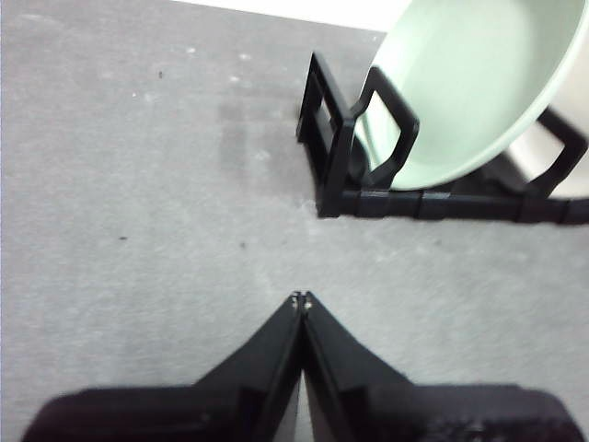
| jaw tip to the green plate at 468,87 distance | 10 inches |
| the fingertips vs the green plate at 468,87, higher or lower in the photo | lower |
